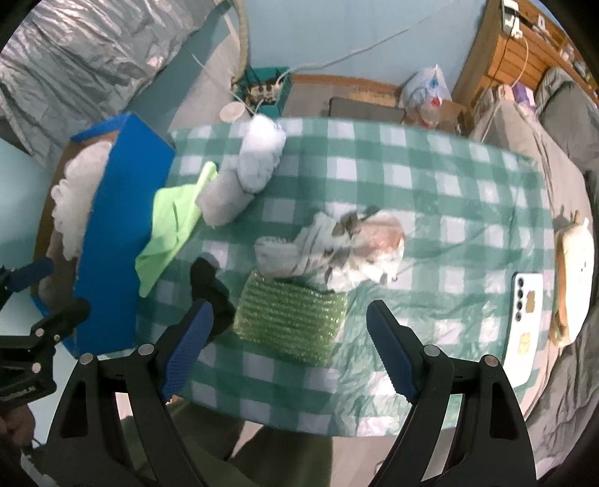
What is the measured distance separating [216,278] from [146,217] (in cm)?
13.6

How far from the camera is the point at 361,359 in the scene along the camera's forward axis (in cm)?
20.9

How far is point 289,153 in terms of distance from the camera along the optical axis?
27.1 centimetres

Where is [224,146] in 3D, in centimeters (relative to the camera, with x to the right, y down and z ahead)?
(-9.1, -13.2, 29.1)

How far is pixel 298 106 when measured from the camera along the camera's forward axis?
1.107 metres

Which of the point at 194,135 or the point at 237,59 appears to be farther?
the point at 237,59

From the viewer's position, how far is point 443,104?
70.2cm

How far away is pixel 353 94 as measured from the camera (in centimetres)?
107.1

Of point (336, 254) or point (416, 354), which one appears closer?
point (416, 354)

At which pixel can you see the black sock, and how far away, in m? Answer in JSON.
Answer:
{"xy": [210, 289], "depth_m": 0.229}

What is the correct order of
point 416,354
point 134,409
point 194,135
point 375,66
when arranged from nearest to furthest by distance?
1. point 134,409
2. point 416,354
3. point 194,135
4. point 375,66

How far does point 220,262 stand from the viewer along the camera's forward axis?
10.15 inches

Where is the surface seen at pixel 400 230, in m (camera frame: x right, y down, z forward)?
(0.102, -0.011, 0.196)

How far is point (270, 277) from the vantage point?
0.230 m

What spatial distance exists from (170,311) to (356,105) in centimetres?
87.1

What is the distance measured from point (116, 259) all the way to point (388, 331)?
0.945ft

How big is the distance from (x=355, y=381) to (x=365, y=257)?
0.133 meters

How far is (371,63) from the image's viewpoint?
877 mm
